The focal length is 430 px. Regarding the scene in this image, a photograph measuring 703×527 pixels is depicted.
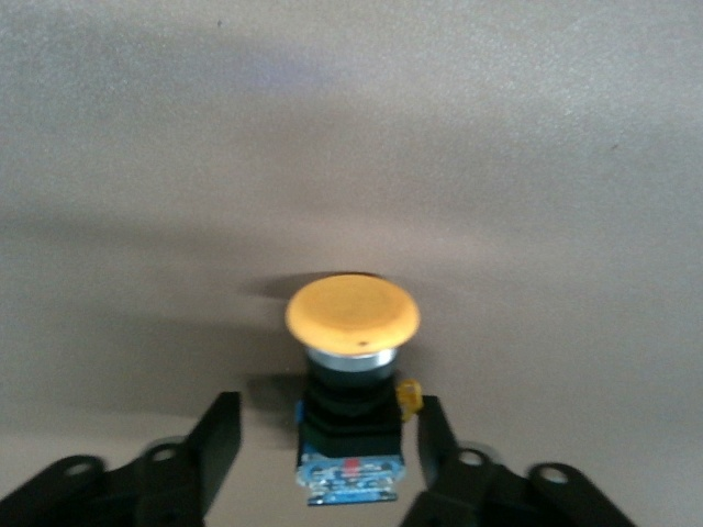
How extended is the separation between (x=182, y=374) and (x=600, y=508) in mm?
130

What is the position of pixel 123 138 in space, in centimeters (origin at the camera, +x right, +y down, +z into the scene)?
(-6.5, -3.6, 11.9)

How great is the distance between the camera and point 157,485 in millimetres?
95

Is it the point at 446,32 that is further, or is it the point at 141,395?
the point at 141,395

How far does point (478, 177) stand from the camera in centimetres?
13.0

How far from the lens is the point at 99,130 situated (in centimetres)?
11.8

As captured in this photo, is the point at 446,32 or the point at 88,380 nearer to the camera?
the point at 446,32

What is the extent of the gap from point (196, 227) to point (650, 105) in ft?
0.463

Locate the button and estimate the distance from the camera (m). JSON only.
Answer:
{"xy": [352, 363], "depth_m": 0.113}

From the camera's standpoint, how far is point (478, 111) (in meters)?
0.123

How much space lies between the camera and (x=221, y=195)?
12.7 cm

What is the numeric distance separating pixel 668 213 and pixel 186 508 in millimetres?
161

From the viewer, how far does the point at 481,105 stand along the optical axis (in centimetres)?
12.2

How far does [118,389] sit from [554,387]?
163 mm

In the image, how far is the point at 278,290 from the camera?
140 mm

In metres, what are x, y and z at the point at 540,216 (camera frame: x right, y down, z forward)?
(0.060, -0.017, 0.136)

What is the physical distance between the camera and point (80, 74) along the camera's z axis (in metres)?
0.112
